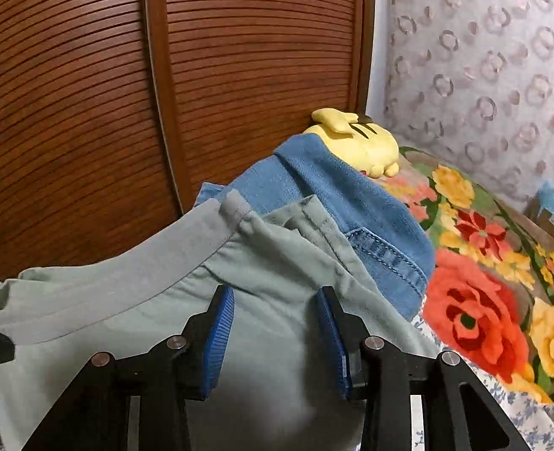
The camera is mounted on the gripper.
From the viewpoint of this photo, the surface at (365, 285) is 11.9 centimeters away.
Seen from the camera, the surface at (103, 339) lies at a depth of 9.5 centimeters.
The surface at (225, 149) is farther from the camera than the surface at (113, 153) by 16.5 centimeters.
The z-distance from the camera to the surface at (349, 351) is 7.0 centimeters.
